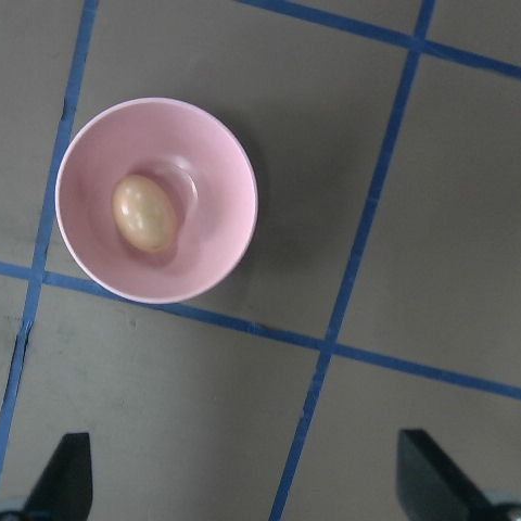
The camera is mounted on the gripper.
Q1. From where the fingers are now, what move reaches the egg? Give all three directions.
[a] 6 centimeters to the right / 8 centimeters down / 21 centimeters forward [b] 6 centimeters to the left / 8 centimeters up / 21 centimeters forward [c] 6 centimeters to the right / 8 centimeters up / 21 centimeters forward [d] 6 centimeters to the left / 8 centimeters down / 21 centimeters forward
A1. [b]

